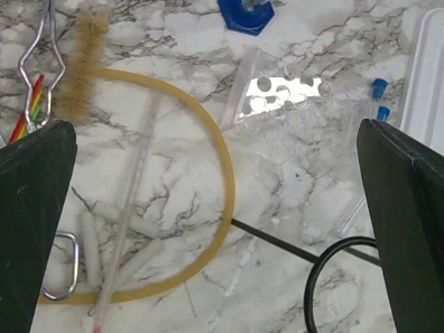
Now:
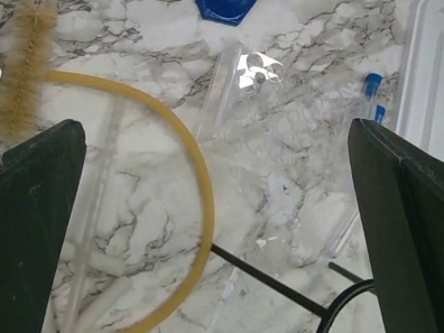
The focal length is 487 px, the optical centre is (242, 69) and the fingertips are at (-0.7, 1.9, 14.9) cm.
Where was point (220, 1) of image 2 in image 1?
[243, 14]
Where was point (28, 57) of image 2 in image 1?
[85, 56]
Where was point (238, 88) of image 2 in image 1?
[256, 87]
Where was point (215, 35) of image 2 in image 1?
[238, 43]
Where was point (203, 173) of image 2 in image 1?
[226, 158]
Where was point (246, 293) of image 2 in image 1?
[261, 262]
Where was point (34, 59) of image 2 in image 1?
[90, 58]
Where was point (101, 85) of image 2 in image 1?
[142, 82]
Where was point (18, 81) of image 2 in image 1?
[77, 74]
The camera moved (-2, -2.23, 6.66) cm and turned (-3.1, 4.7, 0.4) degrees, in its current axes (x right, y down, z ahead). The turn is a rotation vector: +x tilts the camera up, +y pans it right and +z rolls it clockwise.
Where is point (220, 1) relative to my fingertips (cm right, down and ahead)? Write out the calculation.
Same point in image 1: (243, 14)
Lens distortion: small
With the camera's turn undone = (243, 14) rotated by (3.1, -4.7, -0.4) degrees = (202, -13)
Parallax in x = 202 - 220 = -18 px
Pixels from centre = 202 - 242 = -40 px
Depth = (focal length * move right - pixels from centre * move ahead) / parallax = (487 * (-2) - (-40) * 6.66) / (-18) = (-974 - (-266.4)) / (-18) = -707.6 / (-18) = 39.3 cm
Right of the camera = (x - centre x) * depth / focal length = (220 - 242) * 39.3 / 487 = -1.8 cm
Down from the camera = (y - centre y) * depth / focal length = (1 - 69) * 39.3 / 487 = -5.5 cm
From the fingertips = (right, down, depth) - fingertips = (-1.8, -5.5, 39.3) - (-0.7, 1.9, 14.9) = (-1.1, -7.4, 24.4) cm
Between the fingers? no
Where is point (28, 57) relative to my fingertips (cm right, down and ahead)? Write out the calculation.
Same point in image 1: (85, 56)
Lens distortion: small
With the camera's turn undone = (85, 56) rotated by (3.1, -4.7, -0.4) degrees = (39, 30)
Parallax in y = 30 - 57 = -27 px
Pixels from centre = 30 - 69 = -39 px
Depth = (focal length * move down - pixels from centre * move ahead) / parallax = (487 * (-2.23) - (-39) * 6.66) / (-27) = (-1086.01 - (-259.74)) / (-27) = -826.27 / (-27) = 30.6 cm
Right of the camera = (x - centre x) * depth / focal length = (28 - 242) * 30.6 / 487 = -13.4 cm
Down from the camera = (y - centre y) * depth / focal length = (57 - 69) * 30.6 / 487 = -0.8 cm
From the fingertips = (right, down, depth) - fingertips = (-13.4, -0.8, 30.6) - (-0.7, 1.9, 14.9) = (-12.7, -2.7, 15.7) cm
Between the fingers? no
